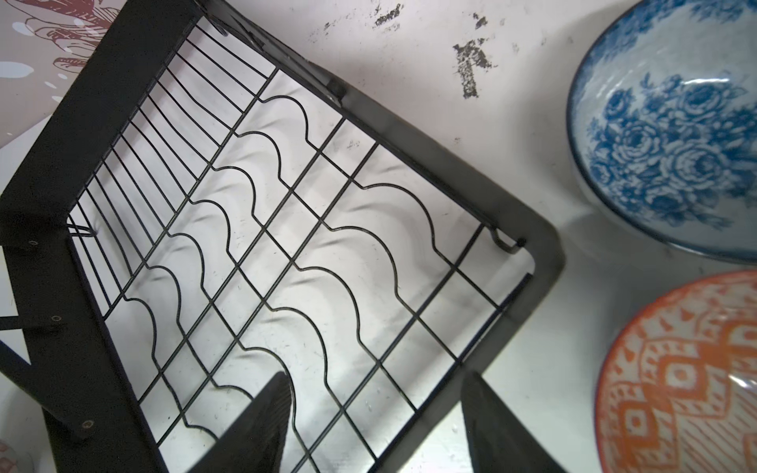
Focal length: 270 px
Question: Please say if the orange-white patterned bowl at (676, 393) is on the left or right of the tool. Answer in JSON.
Answer: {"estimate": "right"}

Question: Right or left: which way to slide the gripper toward the blue-white floral bowl at (663, 99)? Answer in JSON.
Answer: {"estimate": "right"}

Question: Still short of the blue-white floral bowl at (663, 99) after the jaws advance 4.1 cm straight ahead? Answer in JSON.
Answer: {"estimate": true}

